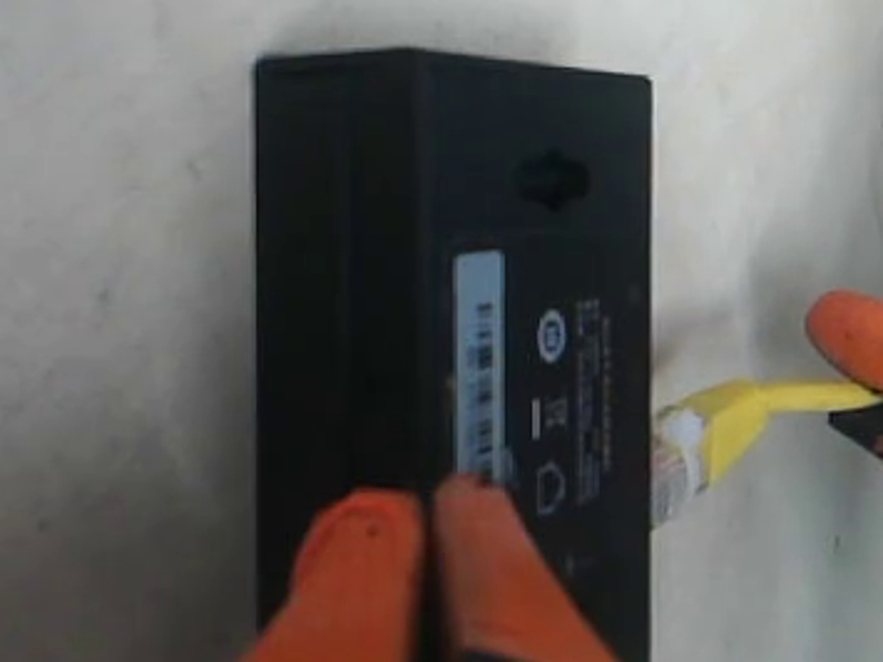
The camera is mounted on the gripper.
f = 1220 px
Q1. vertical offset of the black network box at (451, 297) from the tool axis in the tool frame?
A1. Up by 2.3 cm

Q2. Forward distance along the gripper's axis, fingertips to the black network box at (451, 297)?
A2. 1.3 cm

